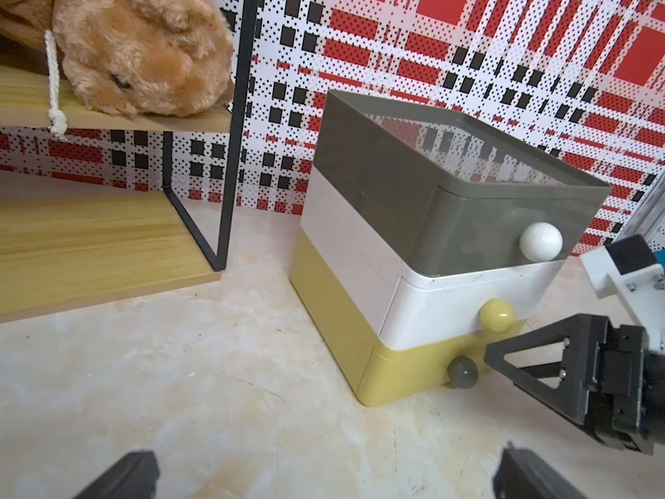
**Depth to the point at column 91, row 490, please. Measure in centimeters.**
7.4

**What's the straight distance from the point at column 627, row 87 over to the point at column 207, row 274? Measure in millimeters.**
739

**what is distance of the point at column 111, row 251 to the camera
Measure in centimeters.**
41.2

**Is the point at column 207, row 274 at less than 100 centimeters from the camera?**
Yes.

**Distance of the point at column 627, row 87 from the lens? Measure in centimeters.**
64.3

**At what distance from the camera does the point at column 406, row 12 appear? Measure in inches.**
20.6

